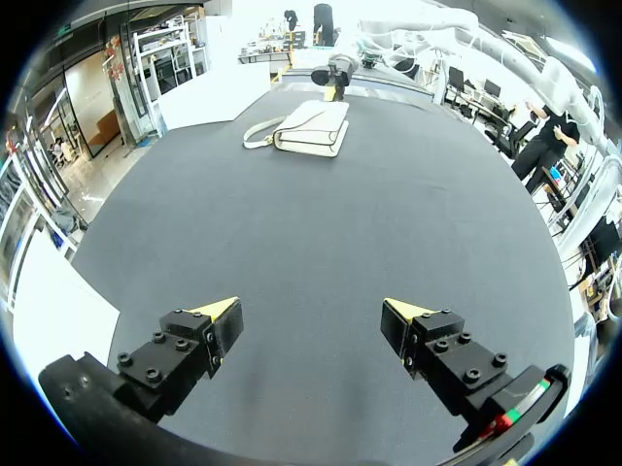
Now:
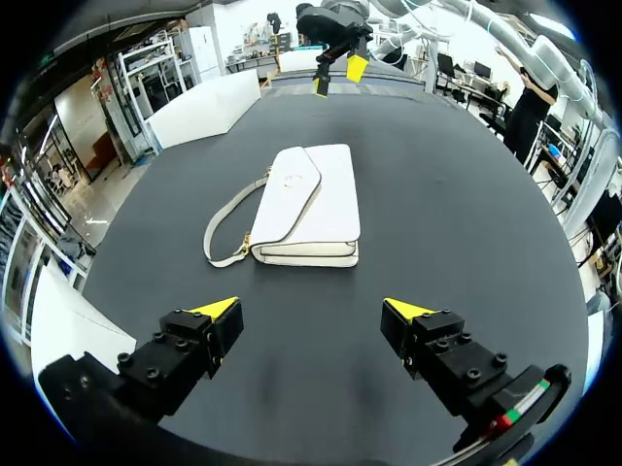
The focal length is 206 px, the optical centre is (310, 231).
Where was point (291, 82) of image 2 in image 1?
[301, 79]
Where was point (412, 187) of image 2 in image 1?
[412, 193]
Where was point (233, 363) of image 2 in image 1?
hidden
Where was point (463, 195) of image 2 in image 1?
[461, 206]
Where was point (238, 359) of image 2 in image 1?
hidden
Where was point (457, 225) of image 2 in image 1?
[453, 234]
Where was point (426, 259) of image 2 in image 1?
[420, 264]
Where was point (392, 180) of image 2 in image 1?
[392, 183]
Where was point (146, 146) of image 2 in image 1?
[150, 128]
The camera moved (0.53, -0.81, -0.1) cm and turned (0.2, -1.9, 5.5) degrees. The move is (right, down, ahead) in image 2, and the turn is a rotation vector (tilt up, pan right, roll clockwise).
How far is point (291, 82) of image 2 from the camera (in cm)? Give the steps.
In image 1: (301, 79)
Lens distortion: too large to triangulate
Depth ≈ 105.9 cm
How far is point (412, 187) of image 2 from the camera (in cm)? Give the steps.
In image 1: (412, 193)
Lens distortion: too large to triangulate
Depth ≈ 35.2 cm
